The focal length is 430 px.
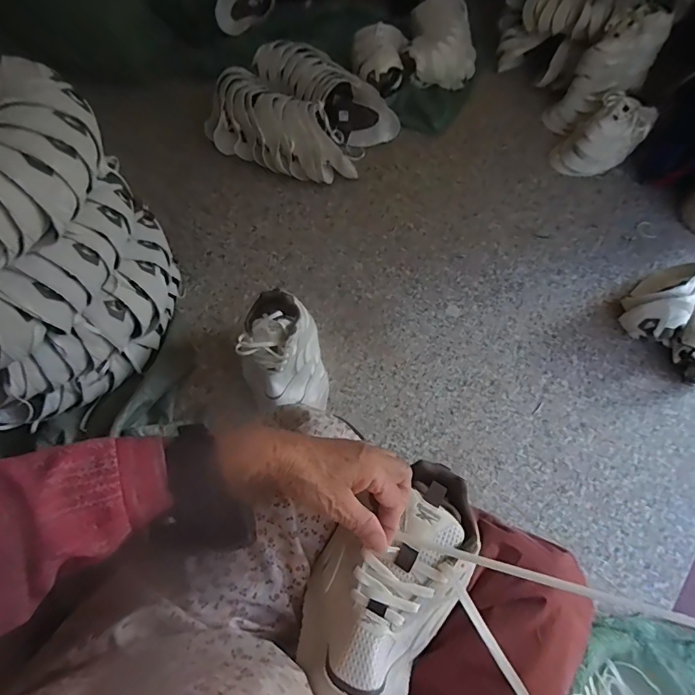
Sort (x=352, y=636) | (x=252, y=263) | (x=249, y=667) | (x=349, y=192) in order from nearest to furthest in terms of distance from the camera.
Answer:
(x=249, y=667) < (x=352, y=636) < (x=252, y=263) < (x=349, y=192)

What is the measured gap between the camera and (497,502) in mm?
821

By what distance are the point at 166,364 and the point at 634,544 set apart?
0.969 meters

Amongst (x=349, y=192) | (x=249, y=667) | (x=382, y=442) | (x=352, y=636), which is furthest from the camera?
(x=349, y=192)

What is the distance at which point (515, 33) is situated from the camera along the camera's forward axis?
1.412m

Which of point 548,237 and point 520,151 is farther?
point 520,151

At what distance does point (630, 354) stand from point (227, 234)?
99.7 centimetres

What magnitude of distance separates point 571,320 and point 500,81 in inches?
36.19

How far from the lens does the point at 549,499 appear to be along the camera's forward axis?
0.828 metres

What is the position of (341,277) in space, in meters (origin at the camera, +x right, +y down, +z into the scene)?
(-0.015, -0.170, 1.051)

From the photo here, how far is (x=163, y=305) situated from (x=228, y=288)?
0.198 m

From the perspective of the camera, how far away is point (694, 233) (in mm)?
1136

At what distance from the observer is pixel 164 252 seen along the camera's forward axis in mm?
863

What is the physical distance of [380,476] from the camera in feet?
1.140

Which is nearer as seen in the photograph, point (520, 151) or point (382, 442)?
point (382, 442)

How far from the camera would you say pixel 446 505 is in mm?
428

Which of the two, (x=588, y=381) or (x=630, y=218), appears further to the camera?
(x=630, y=218)

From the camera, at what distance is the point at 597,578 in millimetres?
768

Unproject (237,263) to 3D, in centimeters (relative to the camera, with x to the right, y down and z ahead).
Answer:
(-27.1, -20.7, 105.9)

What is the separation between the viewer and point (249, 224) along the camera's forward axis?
111.3 cm

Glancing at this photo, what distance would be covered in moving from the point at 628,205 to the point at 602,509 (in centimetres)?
82.9

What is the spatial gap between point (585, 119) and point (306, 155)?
2.727ft

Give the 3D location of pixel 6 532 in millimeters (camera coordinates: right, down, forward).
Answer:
(-206, 112, 260)
